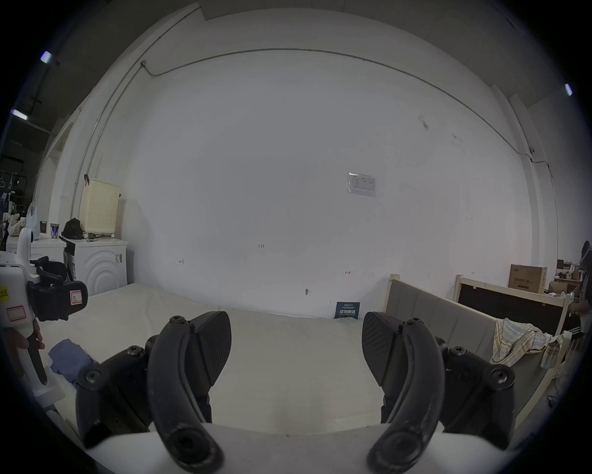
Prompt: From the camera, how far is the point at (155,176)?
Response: Looks like 119.9 centimeters.

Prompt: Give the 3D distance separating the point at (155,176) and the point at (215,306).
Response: Approximately 127.8 centimeters.

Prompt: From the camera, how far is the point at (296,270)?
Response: The depth is 117.4 centimeters.

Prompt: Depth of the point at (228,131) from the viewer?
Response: 119.8 centimeters, roughly.

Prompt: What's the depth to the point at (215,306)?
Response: Somewhere near 109.3 centimeters.

